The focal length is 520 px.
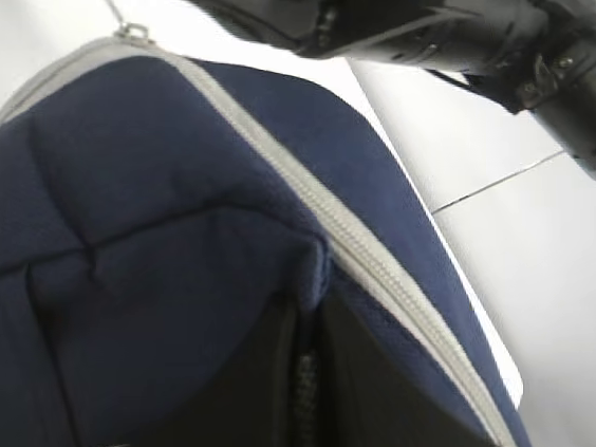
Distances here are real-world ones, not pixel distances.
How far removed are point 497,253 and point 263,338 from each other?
0.720 metres

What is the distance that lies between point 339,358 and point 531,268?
715 millimetres

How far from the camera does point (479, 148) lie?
0.762m

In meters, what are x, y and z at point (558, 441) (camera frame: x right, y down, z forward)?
(0.358, 0.299, 0.730)

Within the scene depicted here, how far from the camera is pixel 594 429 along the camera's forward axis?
2.306ft

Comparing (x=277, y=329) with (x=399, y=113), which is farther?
(x=399, y=113)

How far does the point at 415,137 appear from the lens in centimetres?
81.2

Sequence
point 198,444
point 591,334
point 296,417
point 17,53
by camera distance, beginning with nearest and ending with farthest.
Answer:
point 198,444, point 296,417, point 17,53, point 591,334

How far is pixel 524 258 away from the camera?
28.80 inches

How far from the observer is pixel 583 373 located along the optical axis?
704 mm

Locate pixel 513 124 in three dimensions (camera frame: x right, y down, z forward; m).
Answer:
(0.305, -0.141, 0.737)

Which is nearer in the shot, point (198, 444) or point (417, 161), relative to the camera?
point (198, 444)

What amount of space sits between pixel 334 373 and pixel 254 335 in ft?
0.057

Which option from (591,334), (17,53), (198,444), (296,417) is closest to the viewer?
(198,444)

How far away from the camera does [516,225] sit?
734 mm

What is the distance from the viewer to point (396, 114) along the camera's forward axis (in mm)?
830

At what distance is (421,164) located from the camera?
809mm

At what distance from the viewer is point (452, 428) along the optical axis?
0.226 ft

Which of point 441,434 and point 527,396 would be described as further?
point 527,396

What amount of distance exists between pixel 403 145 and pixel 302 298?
74.7 cm

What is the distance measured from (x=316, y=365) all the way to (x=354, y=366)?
0.049 ft

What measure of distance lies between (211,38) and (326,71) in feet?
0.807

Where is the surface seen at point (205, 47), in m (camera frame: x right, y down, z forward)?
(-0.105, -0.201, 0.588)
